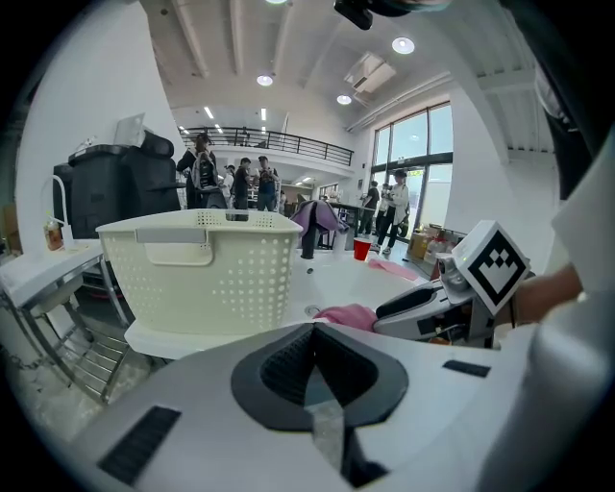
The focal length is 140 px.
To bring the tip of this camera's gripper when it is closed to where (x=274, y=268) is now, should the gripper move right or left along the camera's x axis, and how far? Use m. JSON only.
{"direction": "left", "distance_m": 0.043}

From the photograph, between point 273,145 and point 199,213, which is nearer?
point 199,213

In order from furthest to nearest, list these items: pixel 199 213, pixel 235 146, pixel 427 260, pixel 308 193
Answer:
pixel 308 193 > pixel 235 146 > pixel 427 260 > pixel 199 213

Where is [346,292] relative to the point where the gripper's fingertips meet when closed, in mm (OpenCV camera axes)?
(125, 102, 393)

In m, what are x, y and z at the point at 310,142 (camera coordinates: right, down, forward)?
(0.055, -4.394, 5.160)

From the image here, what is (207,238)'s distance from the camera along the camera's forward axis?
109 mm

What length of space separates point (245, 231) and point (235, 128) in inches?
277.11

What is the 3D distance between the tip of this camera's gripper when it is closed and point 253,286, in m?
0.075

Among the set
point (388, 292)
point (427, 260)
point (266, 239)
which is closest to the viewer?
point (266, 239)

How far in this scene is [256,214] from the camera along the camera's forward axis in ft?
1.421

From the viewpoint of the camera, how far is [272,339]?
0.077m

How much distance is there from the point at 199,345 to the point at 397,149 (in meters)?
6.058

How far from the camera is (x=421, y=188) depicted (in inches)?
132.62

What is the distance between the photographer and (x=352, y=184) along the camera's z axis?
575.5cm

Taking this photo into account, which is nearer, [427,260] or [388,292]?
[388,292]

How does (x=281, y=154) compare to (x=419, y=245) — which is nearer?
(x=419, y=245)

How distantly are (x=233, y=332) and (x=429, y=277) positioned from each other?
2425 mm

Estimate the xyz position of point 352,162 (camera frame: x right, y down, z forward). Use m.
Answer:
(1.866, -3.810, 5.671)

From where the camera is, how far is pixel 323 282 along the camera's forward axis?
480 mm

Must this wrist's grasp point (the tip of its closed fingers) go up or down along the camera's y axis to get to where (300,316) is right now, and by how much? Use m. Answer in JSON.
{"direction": "down", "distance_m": 0.141}

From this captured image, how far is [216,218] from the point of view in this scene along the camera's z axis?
0.395 metres

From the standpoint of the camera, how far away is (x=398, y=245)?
351.0cm

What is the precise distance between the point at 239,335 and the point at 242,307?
0.051 metres

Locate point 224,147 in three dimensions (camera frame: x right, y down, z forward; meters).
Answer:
(-3.145, -3.786, 4.257)

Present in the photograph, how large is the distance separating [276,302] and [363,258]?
0.462m

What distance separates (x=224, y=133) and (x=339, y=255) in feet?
23.009

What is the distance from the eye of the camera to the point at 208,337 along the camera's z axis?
5.80 inches
